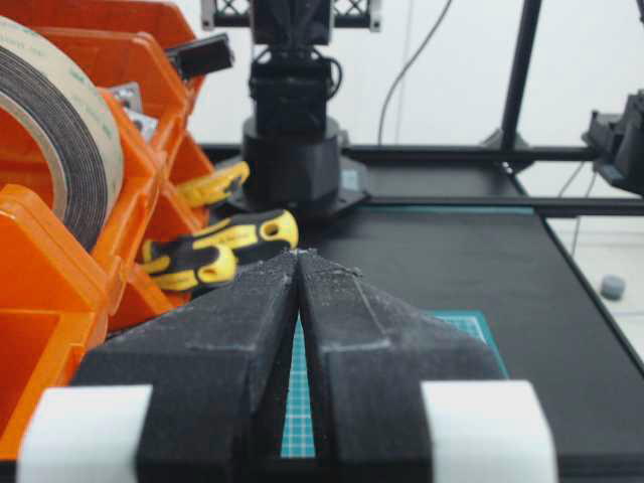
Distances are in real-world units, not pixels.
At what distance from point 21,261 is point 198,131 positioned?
54.45 inches

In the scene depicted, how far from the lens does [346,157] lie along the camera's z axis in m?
0.89

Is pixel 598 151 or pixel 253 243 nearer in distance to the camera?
pixel 253 243

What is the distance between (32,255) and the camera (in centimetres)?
19.3

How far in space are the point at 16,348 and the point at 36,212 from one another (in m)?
0.05

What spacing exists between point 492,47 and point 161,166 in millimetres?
1440

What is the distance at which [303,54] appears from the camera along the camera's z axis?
2.096 feet

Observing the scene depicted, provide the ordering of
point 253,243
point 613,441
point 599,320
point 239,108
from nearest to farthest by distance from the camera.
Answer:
point 253,243 < point 613,441 < point 599,320 < point 239,108

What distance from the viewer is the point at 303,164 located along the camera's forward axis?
0.71m

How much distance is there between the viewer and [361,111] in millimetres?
1601

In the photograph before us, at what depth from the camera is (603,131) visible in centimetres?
89.1

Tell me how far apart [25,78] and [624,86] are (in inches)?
68.05

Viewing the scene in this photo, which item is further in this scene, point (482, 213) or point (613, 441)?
point (482, 213)

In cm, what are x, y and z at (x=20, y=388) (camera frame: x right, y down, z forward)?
(-9.7, 5.1, 21.4)

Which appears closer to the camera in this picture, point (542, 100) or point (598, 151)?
point (598, 151)

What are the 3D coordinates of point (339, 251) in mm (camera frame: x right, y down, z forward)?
(32, 14, 688)

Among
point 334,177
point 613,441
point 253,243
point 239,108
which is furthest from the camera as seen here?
point 239,108

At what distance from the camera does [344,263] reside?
2.196ft

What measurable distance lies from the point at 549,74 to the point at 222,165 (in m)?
1.14

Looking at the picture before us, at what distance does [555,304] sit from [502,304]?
0.175 ft

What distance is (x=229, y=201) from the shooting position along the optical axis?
2.408 feet

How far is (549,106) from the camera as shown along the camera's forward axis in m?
1.68

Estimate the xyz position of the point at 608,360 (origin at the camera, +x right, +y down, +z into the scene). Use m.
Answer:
(0.260, 0.107, 0.555)
